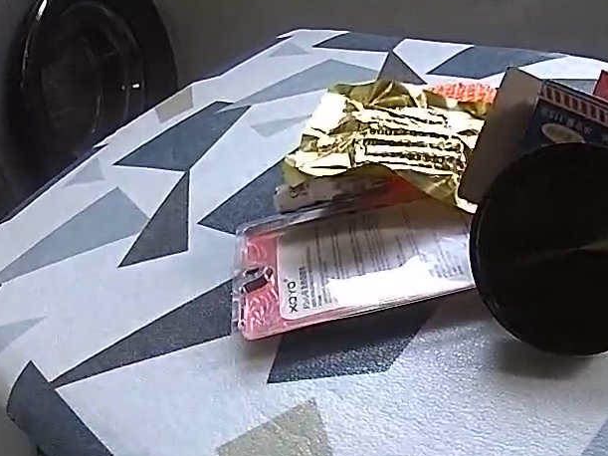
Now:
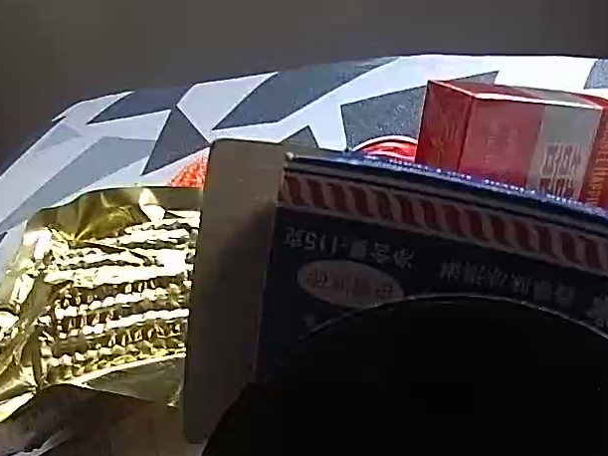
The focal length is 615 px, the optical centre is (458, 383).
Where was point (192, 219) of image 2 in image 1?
[445, 113]
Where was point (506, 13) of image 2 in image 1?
out of view
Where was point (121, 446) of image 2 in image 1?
[384, 218]
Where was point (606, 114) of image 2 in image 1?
out of view
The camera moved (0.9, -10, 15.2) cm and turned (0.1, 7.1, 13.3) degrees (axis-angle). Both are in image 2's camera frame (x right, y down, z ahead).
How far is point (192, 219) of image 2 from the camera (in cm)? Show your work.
Match in image 1: (445, 113)
Lens distortion: too large to triangulate
Depth by eye ≈ 21.9 cm
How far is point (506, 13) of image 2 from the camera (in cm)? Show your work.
Match in image 1: out of view, so can't triangulate
Depth by eye ≈ 99.0 cm
